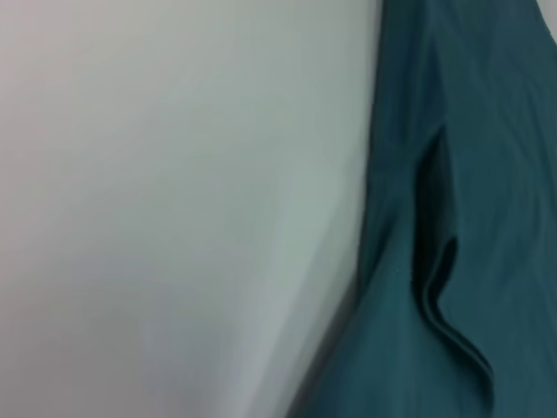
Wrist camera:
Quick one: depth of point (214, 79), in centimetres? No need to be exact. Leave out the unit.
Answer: 23
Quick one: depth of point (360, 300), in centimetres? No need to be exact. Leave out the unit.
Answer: 27
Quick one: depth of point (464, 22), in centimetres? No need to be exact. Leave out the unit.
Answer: 49
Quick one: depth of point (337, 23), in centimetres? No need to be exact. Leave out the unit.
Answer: 33
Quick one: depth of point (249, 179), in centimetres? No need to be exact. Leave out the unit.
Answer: 23
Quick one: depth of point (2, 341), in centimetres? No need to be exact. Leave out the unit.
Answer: 14
